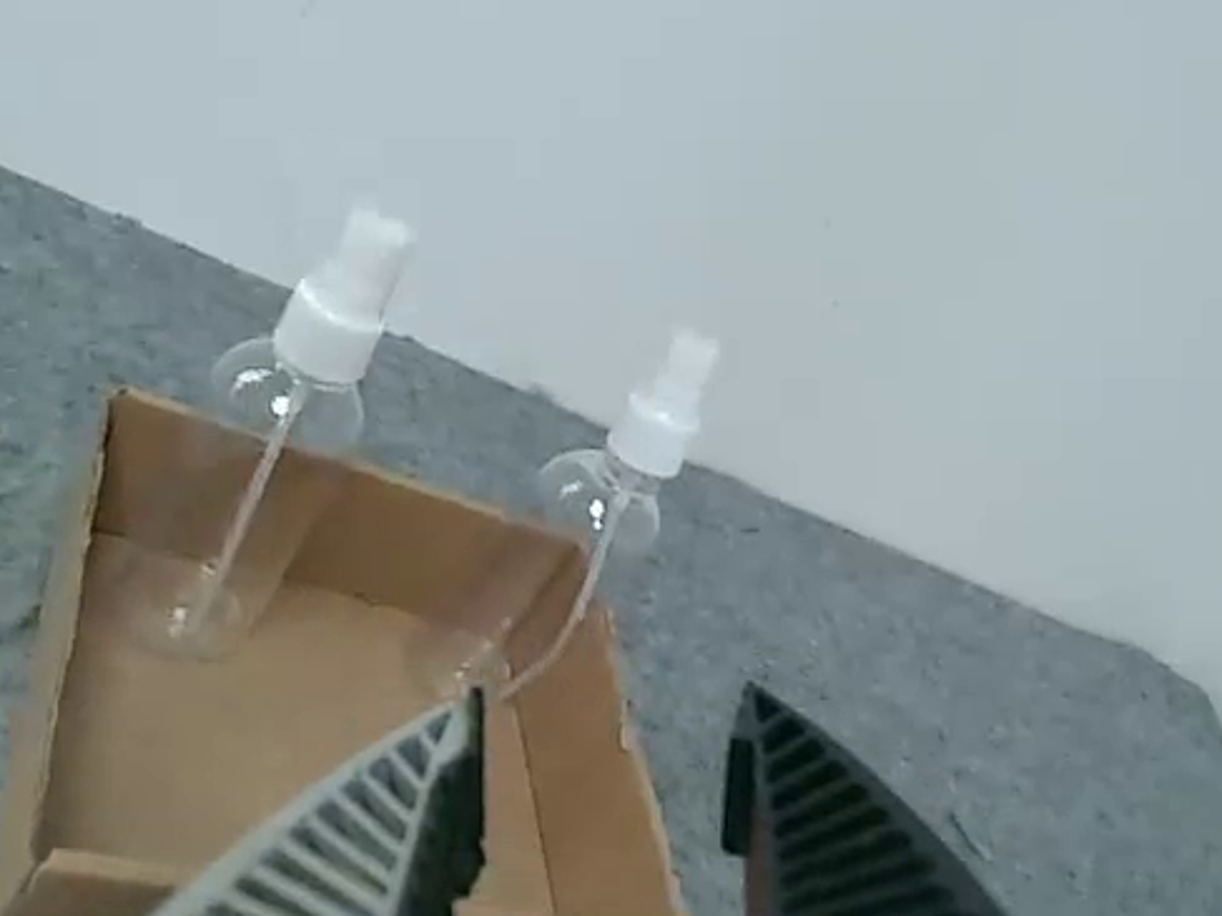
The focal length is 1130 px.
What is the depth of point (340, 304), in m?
0.33
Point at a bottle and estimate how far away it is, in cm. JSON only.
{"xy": [287, 382], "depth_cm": 35.3}
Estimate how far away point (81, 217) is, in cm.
53.3
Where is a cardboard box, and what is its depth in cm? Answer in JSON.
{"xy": [149, 759], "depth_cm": 34.6}
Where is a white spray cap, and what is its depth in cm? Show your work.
Pixel: (332, 319)
Endpoints: (306, 376), (385, 219)
Size in the image = sqrt((385 - 306)**2 + (376 - 219)**2) = 176 px
Physical size ~ 5.4 cm
Depth = focal length * physical size / size in the image = 1130 * 5.4 / 176 = 34.7 cm
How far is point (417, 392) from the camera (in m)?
0.60
